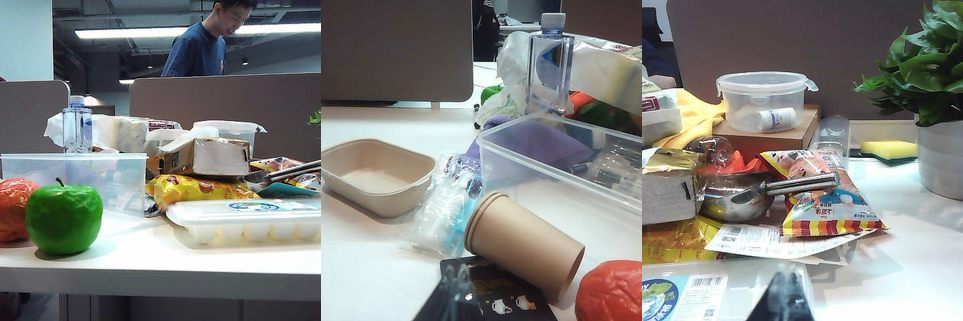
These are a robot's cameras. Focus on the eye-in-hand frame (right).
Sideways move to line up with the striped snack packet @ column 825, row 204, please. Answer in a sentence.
The sideways correction needed to align the end effector with the striped snack packet @ column 825, row 204 is 2 centimeters right.

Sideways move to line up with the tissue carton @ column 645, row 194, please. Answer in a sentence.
The sideways correction needed to align the end effector with the tissue carton @ column 645, row 194 is 17 centimeters left.

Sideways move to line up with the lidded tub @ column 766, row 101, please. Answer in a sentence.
The sideways correction needed to align the end effector with the lidded tub @ column 766, row 101 is 8 centimeters left.

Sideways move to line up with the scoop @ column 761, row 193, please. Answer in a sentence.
The sideways correction needed to align the end effector with the scoop @ column 761, row 193 is 6 centimeters left.

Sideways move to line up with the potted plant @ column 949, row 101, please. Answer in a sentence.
The sideways correction needed to align the end effector with the potted plant @ column 949, row 101 is 16 centimeters right.

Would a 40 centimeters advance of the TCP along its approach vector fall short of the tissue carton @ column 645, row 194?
nope

